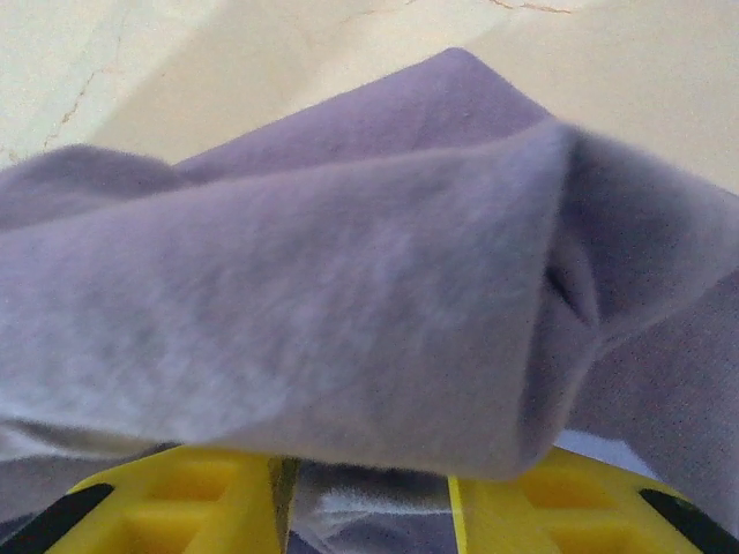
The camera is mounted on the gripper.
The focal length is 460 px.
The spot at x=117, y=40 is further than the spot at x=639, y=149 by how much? 14.6 cm
